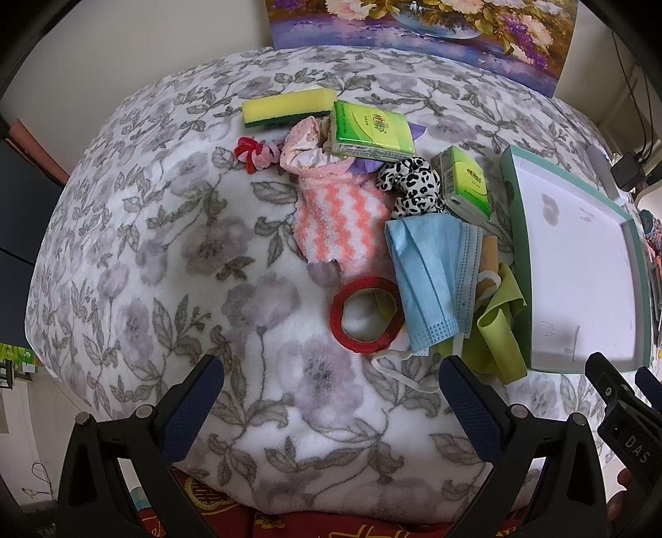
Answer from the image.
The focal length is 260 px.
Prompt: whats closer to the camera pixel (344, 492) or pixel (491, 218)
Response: Pixel (344, 492).

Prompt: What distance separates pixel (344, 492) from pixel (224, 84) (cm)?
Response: 56.4 cm.

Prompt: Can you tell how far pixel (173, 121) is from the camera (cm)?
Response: 29.3 cm.

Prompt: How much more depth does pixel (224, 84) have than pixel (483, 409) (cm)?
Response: 24.0 cm.

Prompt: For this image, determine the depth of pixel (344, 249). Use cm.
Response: 18.3 cm.

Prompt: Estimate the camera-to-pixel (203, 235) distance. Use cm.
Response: 22.2 cm.

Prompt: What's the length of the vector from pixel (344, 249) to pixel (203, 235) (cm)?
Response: 14.1 cm.

